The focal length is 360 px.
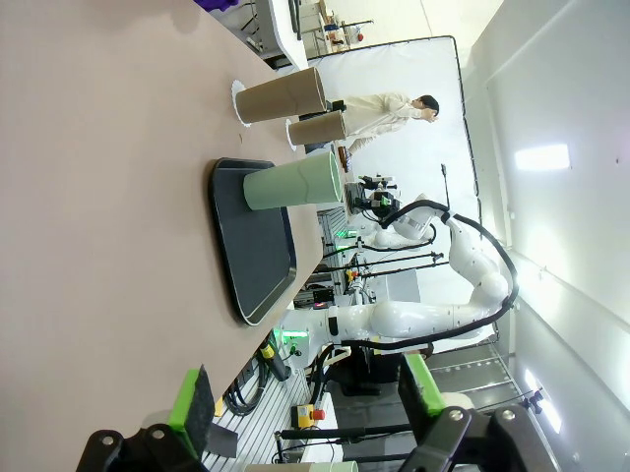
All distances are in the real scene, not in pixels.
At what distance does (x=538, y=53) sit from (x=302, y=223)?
10.583ft

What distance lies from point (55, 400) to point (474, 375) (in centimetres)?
410.2

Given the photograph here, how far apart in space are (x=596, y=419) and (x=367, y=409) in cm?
223.2

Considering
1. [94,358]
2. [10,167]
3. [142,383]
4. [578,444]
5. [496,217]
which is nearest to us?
[10,167]

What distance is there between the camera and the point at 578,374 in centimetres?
253.3

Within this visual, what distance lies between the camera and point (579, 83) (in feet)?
7.037

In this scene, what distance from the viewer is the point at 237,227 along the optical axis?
0.560 m

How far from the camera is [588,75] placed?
200.1 cm

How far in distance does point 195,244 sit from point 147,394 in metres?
0.201

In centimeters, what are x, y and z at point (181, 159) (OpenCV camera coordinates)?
(-16.3, -10.5, 42.7)

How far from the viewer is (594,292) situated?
236.7cm

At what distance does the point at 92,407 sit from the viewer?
0.217 meters

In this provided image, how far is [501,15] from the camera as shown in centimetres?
299.9

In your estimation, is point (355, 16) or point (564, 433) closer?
point (564, 433)

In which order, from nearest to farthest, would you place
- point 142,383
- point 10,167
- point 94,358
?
point 10,167, point 94,358, point 142,383

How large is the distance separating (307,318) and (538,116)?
3.279m

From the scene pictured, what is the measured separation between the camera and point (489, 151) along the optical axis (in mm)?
3896

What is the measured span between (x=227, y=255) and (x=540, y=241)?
145.82 inches

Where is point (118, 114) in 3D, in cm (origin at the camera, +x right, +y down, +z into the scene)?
(-19.1, -12.8, 30.5)

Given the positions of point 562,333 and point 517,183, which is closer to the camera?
point 562,333

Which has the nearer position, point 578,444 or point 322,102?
point 322,102

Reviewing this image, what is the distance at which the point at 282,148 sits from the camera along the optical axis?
38.45 inches

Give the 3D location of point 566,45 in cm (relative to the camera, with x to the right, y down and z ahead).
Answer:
(220.5, -169.6, 215.2)
